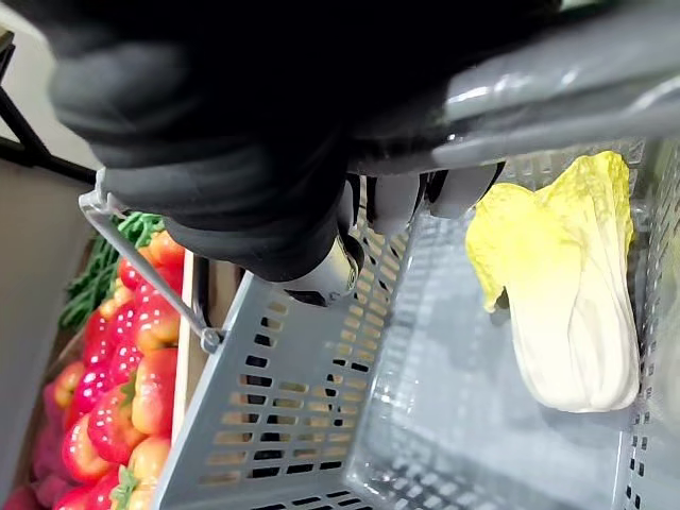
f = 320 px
the spot at (x=302, y=287) depth (from camera) ... 89 mm
nearer item, the spot at (x=371, y=445) vs the spot at (x=495, y=417) ... The spot at (x=495, y=417)
viewer distance to the spot at (x=550, y=403) ... 205 mm
range the spot at (x=302, y=287) to the spot at (x=371, y=445) ... 273 mm
the spot at (x=357, y=377) / the spot at (x=537, y=491) distance ... 157 mm
